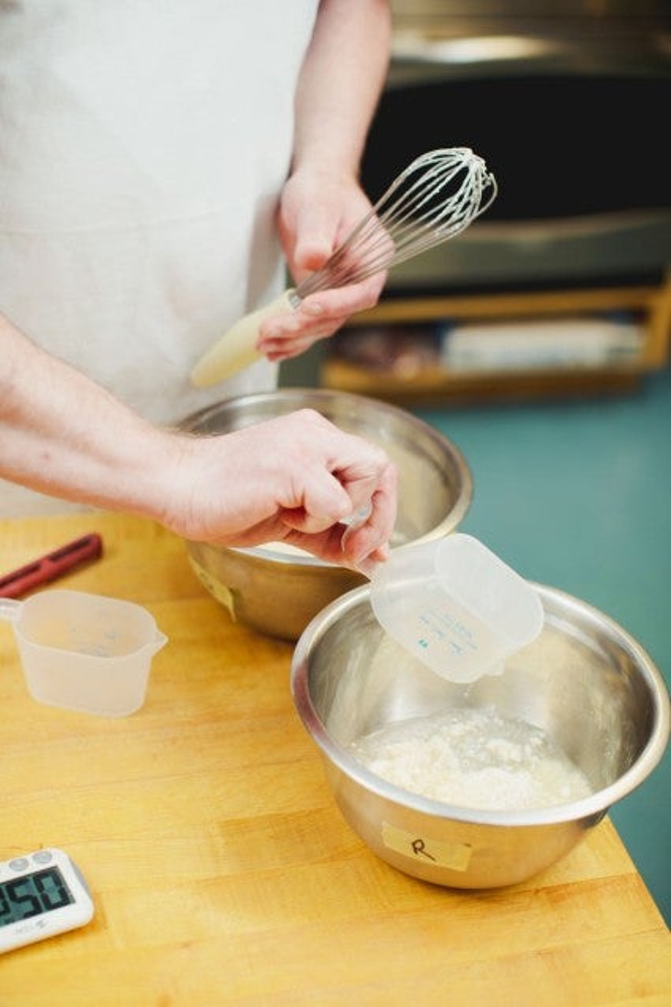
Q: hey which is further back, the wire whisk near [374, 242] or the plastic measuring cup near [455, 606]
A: wire whisk
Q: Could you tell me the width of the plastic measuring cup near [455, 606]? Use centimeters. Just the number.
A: 8.5
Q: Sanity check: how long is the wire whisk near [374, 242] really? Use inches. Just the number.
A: 10.6
